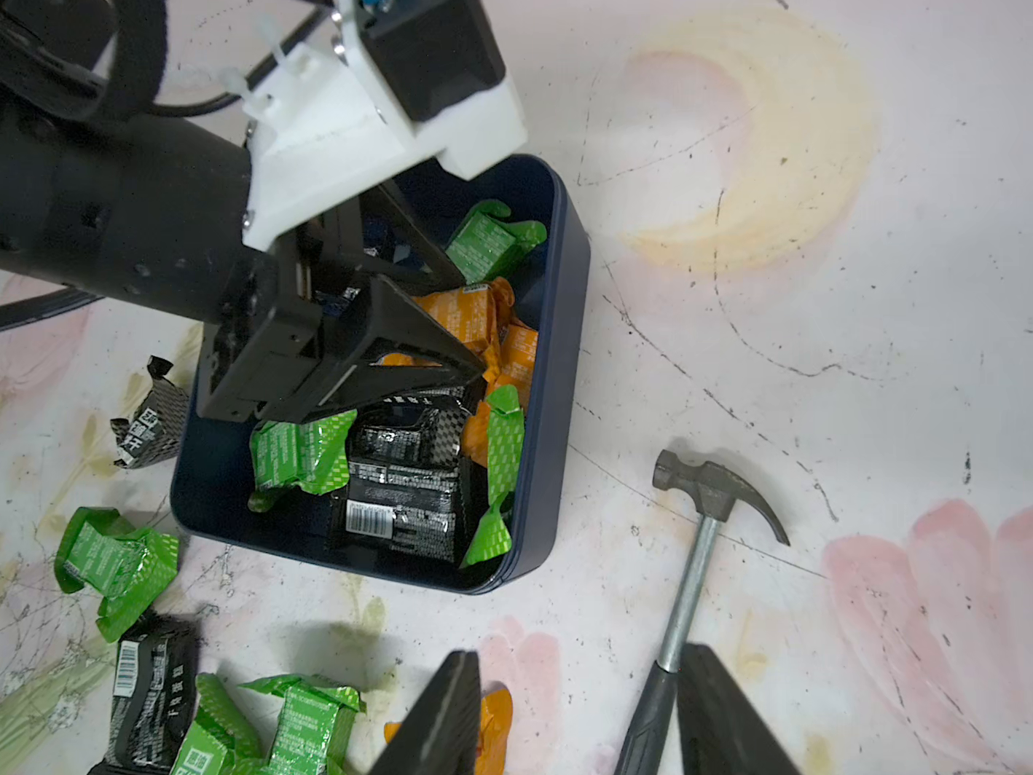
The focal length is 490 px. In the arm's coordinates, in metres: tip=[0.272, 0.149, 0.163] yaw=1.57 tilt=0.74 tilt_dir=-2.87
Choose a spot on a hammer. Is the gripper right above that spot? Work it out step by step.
Hammer: pixel (693, 566)
Going straight down, the gripper lands at: (648, 590)
Offset right in the picture ≈ 0.022 m
Offset up in the picture ≈ 0.012 m
Picture right, in the arm's axes = (cos(yaw), sin(yaw)) = (cos(1.57), sin(1.57)) = (0.001, 1.000)
Picture up, in the arm's axes = (-sin(yaw), cos(yaw)) = (-1.000, 0.001)
Move = offset right × picture right + offset up × picture up = 0.022 × (0.001, 1.000) + 0.012 × (-1.000, 0.001) = (-0.012, 0.022) m
Target = tip + move = (0.272, 0.149) + (-0.012, 0.022) = (0.260, 0.171) m
Distance to move = √((-0.012)² + 0.022²) = 0.025 m
Lined up (within 0.02 m)? 0.025 ≥ 0.02, so no
